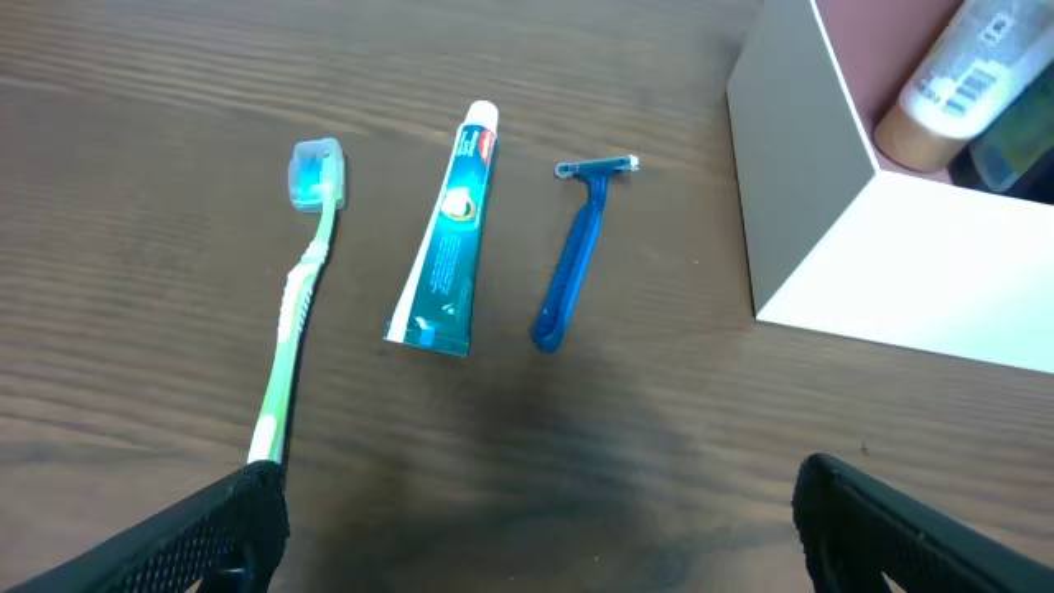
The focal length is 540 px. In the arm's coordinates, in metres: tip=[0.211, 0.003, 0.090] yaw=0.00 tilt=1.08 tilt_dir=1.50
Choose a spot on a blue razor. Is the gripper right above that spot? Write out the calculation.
Blue razor: at (590, 172)
Going straight down, the gripper lands at: (485, 575)
Error right in the picture ≈ 0.045 m
Error up in the picture ≈ 0.194 m
Picture right, in the arm's axes = (cos(yaw), sin(yaw)) = (cos(0.00), sin(0.00)) = (1.000, 0.000)
Picture up, in the arm's axes = (-sin(yaw), cos(yaw)) = (0.000, 1.000)
Move = error right × picture right + error up × picture up = 0.045 × (1.000, 0.000) + 0.194 × (0.000, 1.000) = (0.045, 0.194) m
Target = tip + move = (0.211, 0.003) + (0.045, 0.194) = (0.256, 0.197) m
Length of the move = √(0.045² + 0.194²) = 0.199 m
Lined up (within 0.02 m)? 0.199 ≥ 0.02, so no
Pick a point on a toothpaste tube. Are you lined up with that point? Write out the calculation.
Toothpaste tube: at (430, 323)
Going straight down, the gripper lands at: (485, 575)
Error right in the picture ≈ -0.028 m
Error up in the picture ≈ 0.091 m
Picture right, in the arm's axes = (cos(yaw), sin(yaw)) = (cos(0.00), sin(0.00)) = (1.000, 0.000)
Picture up, in the arm's axes = (-sin(yaw), cos(yaw)) = (0.000, 1.000)
Move = error right × picture right + error up × picture up = -0.028 × (1.000, 0.000) + 0.091 × (0.000, 1.000) = (-0.028, 0.091) m
Target = tip + move = (0.211, 0.003) + (-0.028, 0.091) = (0.183, 0.094) m
Length of the move = √((-0.028)² + 0.091²) = 0.095 m
Lined up (within 0.02 m)? 0.095 ≥ 0.02, so no
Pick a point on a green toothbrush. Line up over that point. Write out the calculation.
Green toothbrush: at (317, 165)
Going straight down, the gripper lands at: (485, 575)
Error right in the picture ≈ -0.092 m
Error up in the picture ≈ 0.173 m
Picture right, in the arm's axes = (cos(yaw), sin(yaw)) = (cos(0.00), sin(0.00)) = (1.000, 0.000)
Picture up, in the arm's axes = (-sin(yaw), cos(yaw)) = (0.000, 1.000)
Move = error right × picture right + error up × picture up = -0.092 × (1.000, 0.000) + 0.173 × (0.000, 1.000) = (-0.092, 0.173) m
Target = tip + move = (0.211, 0.003) + (-0.092, 0.173) = (0.119, 0.176) m
Length of the move = √((-0.092)² + 0.173²) = 0.196 m
Lined up before the move (within 0.02 m)? 0.196 ≥ 0.02, so no
